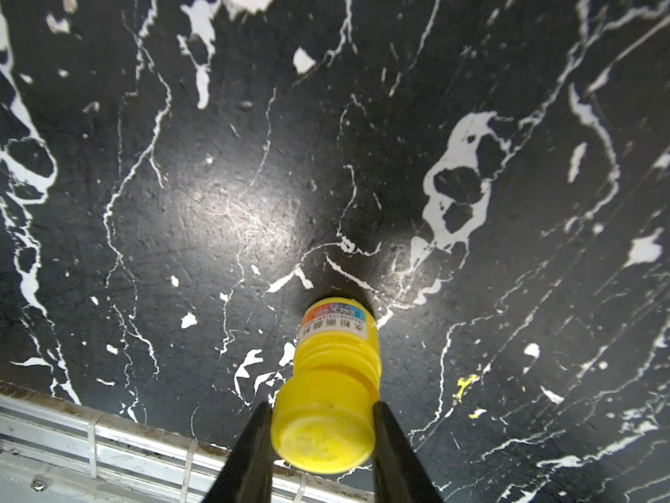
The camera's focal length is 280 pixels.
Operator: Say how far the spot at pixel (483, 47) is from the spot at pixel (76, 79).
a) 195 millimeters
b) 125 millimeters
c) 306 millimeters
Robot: b)
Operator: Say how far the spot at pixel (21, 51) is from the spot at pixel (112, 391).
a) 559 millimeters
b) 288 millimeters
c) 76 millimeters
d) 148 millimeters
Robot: d)
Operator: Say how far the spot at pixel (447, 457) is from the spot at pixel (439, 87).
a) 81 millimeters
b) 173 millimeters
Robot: b)
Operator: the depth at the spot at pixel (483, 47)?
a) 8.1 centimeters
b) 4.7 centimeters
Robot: a)
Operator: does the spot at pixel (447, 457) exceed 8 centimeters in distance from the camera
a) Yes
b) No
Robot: a)
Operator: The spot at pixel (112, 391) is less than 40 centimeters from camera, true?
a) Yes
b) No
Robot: a)
